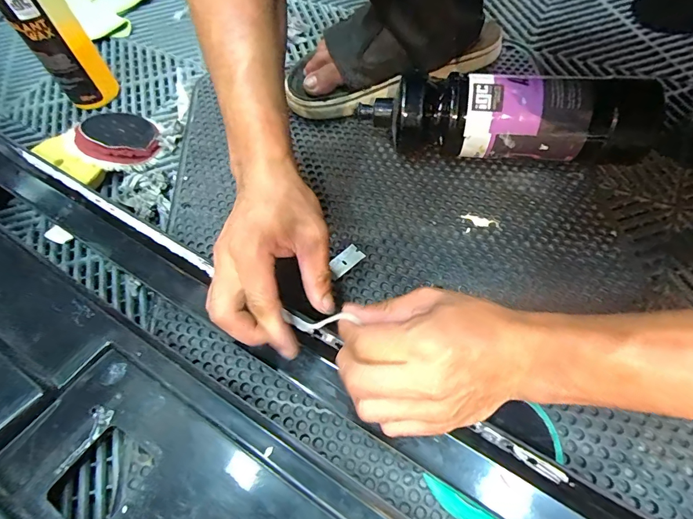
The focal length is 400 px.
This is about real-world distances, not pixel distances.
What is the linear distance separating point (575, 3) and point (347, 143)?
409 millimetres

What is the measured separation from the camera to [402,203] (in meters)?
0.419

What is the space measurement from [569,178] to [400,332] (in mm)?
297

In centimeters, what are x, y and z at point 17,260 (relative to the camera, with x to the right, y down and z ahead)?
(-33.6, 0.1, 41.0)

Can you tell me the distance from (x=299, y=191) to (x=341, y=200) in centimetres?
12.0

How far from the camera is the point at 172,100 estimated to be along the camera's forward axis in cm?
53.3

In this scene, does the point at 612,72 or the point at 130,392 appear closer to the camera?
the point at 130,392

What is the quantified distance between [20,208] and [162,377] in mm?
294

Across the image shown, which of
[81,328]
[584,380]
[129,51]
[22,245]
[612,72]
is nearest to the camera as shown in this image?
[584,380]

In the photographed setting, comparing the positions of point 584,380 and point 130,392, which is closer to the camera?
point 584,380

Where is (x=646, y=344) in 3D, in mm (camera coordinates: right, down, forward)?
(162, 46, 216)

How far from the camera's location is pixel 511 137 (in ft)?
1.244

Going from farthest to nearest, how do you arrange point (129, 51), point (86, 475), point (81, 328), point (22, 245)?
1. point (129, 51)
2. point (22, 245)
3. point (81, 328)
4. point (86, 475)

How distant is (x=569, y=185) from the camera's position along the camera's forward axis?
414 millimetres

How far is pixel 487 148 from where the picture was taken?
39.3 cm

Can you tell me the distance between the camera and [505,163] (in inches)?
16.94

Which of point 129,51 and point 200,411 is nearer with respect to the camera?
point 200,411

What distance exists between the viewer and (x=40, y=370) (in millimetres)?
335

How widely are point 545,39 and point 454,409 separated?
529 millimetres

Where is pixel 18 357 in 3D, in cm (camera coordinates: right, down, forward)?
(-27.8, 8.3, 34.0)

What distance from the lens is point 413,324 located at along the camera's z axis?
0.785 feet

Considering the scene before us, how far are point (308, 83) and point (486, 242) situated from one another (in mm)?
279

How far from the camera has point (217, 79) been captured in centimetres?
31.3
